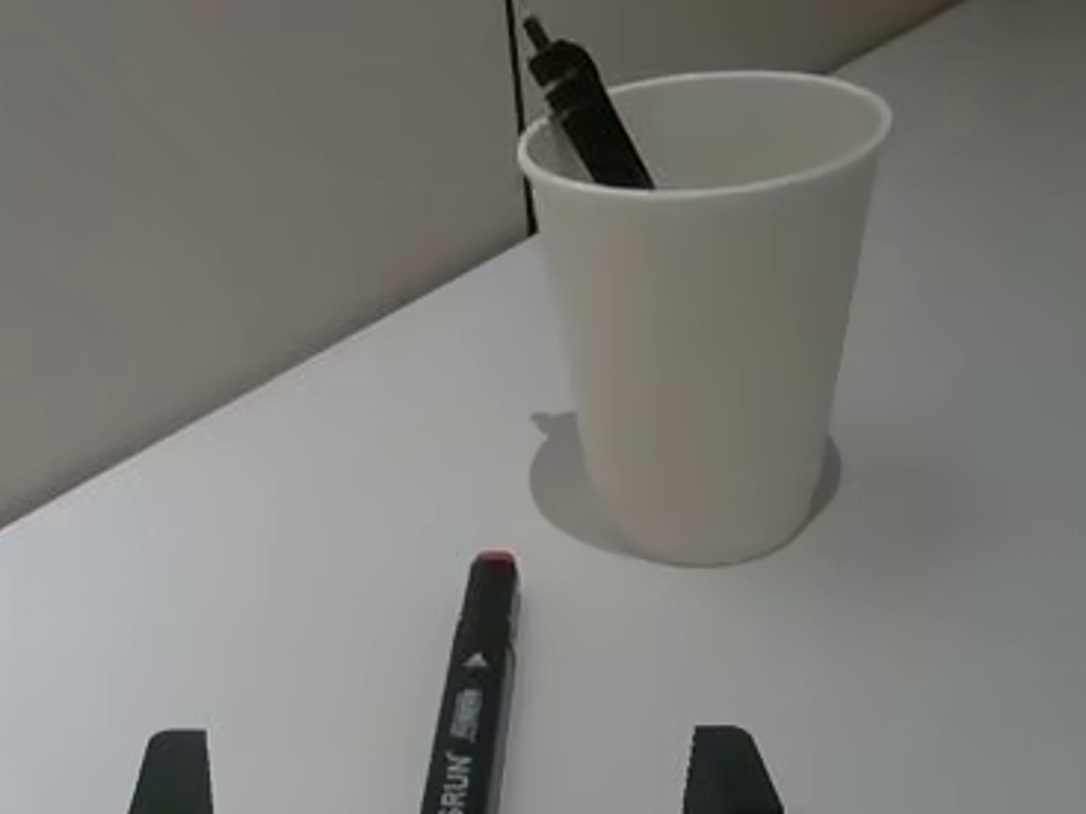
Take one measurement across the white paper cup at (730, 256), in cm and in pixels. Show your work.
Actual span ≈ 13.0 cm
Edges: (690, 74), (792, 534)
Span in the image = sqrt((792 - 690)^2 + (534 - 74)^2) = 471 px
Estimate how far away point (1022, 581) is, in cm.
30.3
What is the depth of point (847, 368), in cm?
39.9
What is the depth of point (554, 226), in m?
0.28
